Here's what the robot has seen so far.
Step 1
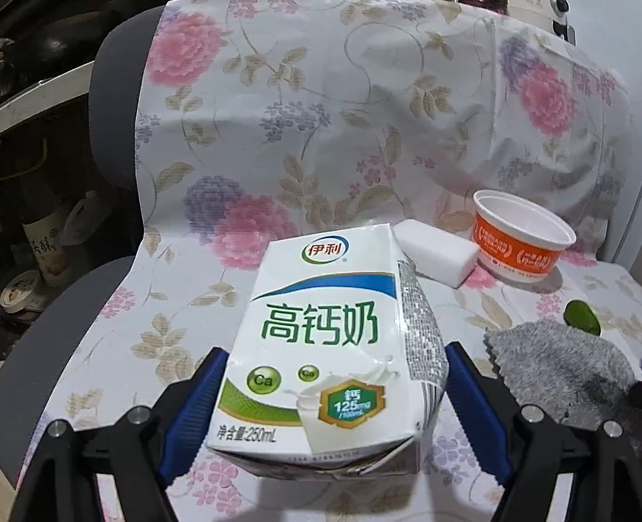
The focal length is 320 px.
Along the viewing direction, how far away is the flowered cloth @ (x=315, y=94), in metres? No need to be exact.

Around 0.32 metres.

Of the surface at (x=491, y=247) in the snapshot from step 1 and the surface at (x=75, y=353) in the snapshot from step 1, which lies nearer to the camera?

The surface at (x=75, y=353) in the snapshot from step 1.

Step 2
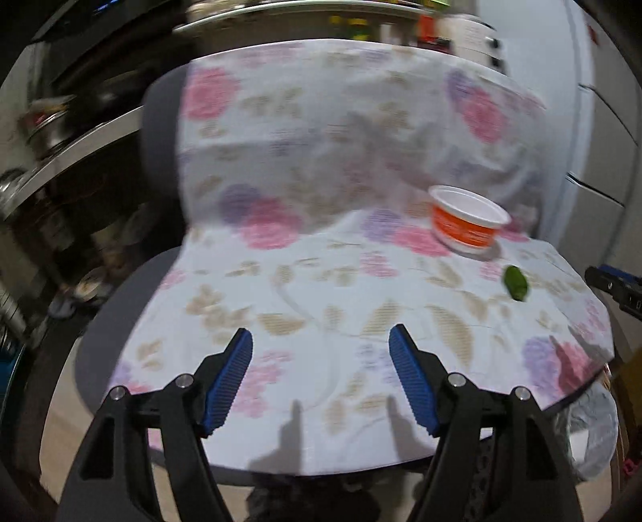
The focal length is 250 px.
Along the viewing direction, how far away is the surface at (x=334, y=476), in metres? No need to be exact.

Around 0.14 metres.

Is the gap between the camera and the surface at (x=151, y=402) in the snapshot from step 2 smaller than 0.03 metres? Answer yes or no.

No.

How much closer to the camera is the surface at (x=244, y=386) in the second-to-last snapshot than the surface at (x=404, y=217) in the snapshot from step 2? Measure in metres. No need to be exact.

0.34 metres.

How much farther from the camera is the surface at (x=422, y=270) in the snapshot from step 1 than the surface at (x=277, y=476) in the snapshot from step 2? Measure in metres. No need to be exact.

0.19 metres.

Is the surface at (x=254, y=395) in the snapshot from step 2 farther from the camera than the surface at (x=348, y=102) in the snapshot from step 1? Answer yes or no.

No.

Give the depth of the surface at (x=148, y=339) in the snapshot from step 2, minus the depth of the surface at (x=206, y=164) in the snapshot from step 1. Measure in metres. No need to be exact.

-0.11 metres.

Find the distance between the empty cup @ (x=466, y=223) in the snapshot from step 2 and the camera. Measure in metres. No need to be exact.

Around 0.31 metres.

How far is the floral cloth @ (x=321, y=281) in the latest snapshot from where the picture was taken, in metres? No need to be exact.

Around 0.31 metres.

